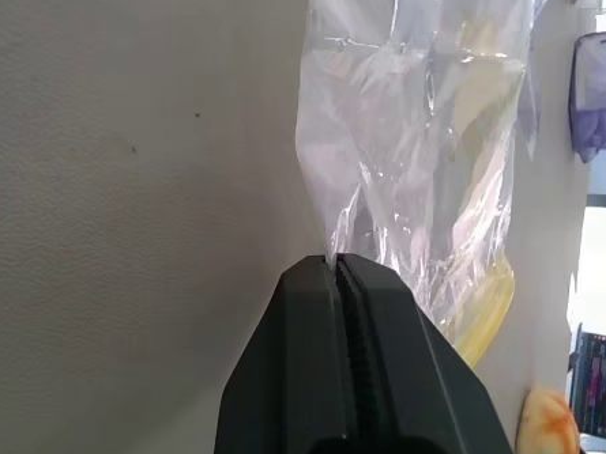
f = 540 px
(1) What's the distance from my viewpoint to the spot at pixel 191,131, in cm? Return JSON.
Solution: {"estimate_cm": 9.2}
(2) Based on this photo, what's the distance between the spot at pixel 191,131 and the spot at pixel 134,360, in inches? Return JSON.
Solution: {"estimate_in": 1.6}
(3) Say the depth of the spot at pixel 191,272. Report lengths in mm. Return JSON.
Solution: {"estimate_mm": 92}
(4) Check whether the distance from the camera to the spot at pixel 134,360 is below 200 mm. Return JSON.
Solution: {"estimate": true}
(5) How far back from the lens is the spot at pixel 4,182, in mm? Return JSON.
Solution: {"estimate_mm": 67}
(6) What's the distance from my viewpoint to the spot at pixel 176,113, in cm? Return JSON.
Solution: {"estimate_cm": 8.9}
